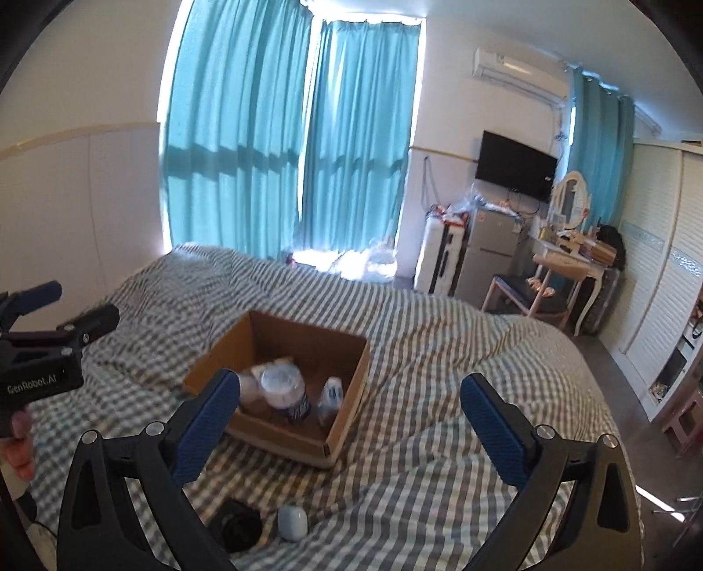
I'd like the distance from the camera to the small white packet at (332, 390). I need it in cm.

Approx. 35.7 centimetres.

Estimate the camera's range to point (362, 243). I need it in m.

Approx. 2.572 metres.

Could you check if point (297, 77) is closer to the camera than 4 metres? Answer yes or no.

Yes.

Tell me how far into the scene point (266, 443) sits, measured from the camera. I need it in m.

Approx. 0.305 metres.

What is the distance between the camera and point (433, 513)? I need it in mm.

Approx. 204 millimetres.

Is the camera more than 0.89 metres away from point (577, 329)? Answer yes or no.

Yes.

